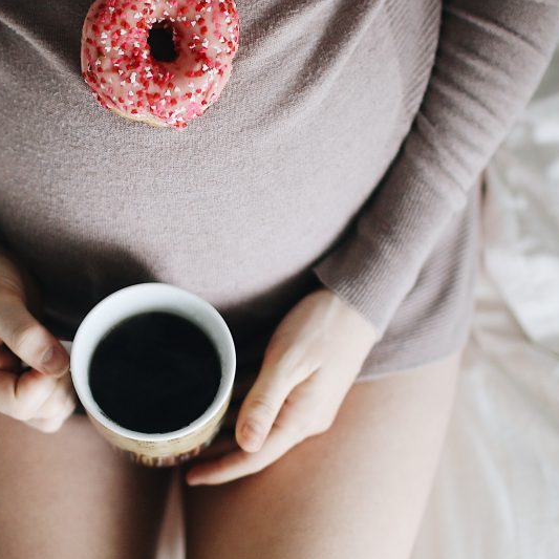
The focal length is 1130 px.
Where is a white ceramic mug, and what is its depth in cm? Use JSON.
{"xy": [138, 305], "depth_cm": 62.6}
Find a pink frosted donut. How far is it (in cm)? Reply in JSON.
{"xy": [159, 44], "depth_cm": 60.2}
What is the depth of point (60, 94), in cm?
62.5
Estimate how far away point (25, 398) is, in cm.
64.3
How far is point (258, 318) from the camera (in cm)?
71.7
